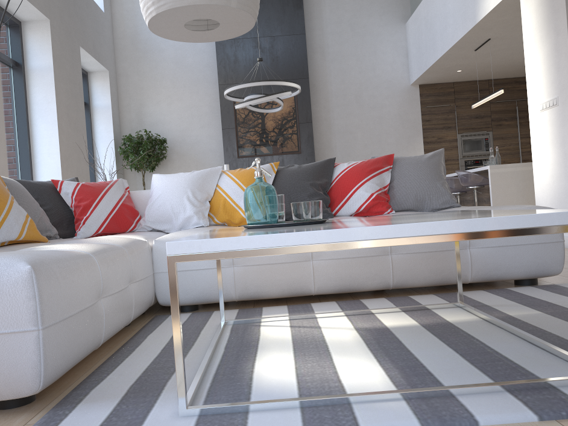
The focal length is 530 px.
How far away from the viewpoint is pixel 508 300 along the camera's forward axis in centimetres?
248

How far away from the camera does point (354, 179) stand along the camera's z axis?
345cm

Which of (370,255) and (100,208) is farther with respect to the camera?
(100,208)

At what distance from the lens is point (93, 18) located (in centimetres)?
804

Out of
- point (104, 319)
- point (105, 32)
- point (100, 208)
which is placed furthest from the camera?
point (105, 32)

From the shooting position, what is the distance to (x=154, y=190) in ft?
11.7

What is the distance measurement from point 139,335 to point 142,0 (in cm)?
156

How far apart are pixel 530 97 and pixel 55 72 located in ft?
17.3

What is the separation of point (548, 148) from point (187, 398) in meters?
4.51

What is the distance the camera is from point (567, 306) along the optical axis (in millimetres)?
2255

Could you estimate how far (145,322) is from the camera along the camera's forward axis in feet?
8.75

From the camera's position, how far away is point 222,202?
11.2 ft

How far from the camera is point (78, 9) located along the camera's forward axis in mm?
7388

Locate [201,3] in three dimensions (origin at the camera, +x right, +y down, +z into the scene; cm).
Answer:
(-38, -95, 241)

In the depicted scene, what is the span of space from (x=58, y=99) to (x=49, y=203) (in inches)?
143

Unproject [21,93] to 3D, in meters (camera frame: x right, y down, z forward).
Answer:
(-3.11, -1.41, 6.29)

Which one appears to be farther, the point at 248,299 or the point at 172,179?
the point at 172,179

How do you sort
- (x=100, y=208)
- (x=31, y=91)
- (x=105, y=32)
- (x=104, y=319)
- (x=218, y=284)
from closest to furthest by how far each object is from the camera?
(x=104, y=319) < (x=218, y=284) < (x=100, y=208) < (x=31, y=91) < (x=105, y=32)

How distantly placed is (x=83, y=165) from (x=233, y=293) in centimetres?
509

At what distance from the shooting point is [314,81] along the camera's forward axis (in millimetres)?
9172

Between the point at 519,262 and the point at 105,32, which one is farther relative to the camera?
the point at 105,32

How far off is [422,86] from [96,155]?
5584 mm

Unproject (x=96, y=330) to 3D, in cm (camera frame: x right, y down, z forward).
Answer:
(-65, 41, 184)
